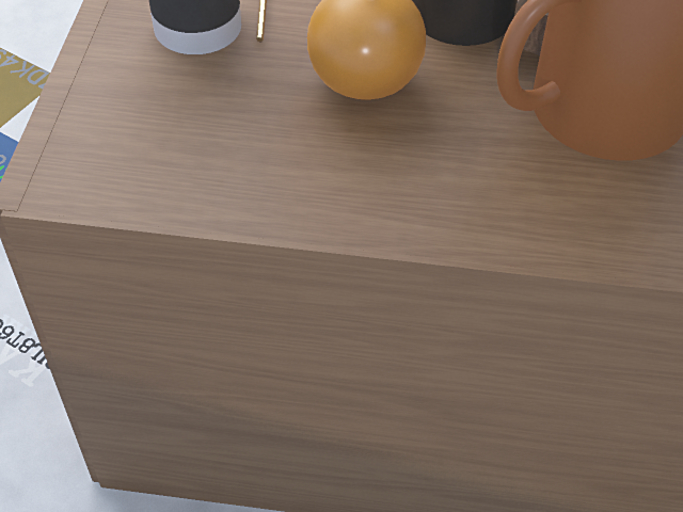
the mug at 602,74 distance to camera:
495mm
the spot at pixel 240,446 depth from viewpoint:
655mm
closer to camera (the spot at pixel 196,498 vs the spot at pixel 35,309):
the spot at pixel 35,309
